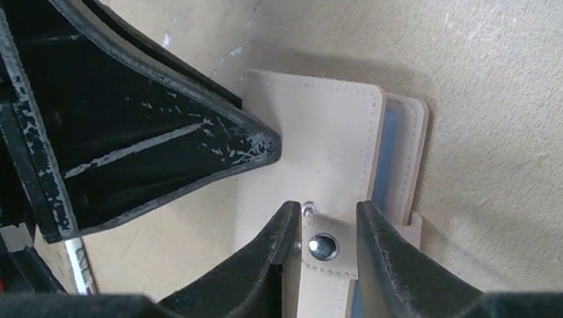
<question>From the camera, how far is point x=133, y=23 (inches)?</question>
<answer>11.0 in</answer>
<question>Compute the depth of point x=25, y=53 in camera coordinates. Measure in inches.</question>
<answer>5.4 in</answer>
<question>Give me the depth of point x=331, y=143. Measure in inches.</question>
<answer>6.9 in</answer>
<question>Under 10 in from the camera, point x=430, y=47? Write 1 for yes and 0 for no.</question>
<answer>1</answer>
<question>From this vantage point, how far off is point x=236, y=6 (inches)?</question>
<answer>8.8 in</answer>
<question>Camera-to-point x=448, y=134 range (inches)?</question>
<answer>6.3 in</answer>
